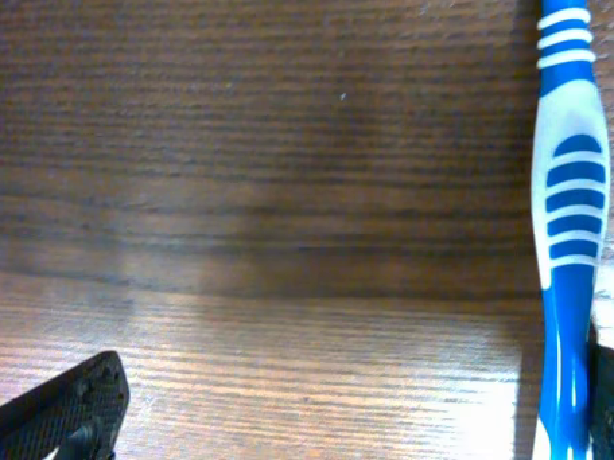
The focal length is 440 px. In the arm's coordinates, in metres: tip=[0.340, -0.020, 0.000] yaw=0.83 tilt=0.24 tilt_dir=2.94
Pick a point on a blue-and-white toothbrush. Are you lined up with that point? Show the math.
Blue-and-white toothbrush: pixel (571, 175)
Spot straight below the gripper: (343, 352)
Error right in the picture ~ 0.042 m
Error up in the picture ~ 0.046 m
Picture right, in the arm's axes = (cos(yaw), sin(yaw)) = (cos(0.83), sin(0.83)) = (0.675, 0.738)
Picture up, in the arm's axes = (-sin(yaw), cos(yaw)) = (-0.738, 0.675)
Move = error right * picture right + error up * picture up = 0.042 * (0.675, 0.738) + 0.046 * (-0.738, 0.675) = (-0.006, 0.062) m
New position = tip + move = (0.340, -0.020) + (-0.006, 0.062) = (0.334, 0.042) m
Distance to move = sqrt((-0.006)**2 + 0.062**2) = 0.062 m
Lined up (within 0.02 m)? 0.062 >= 0.02, so no
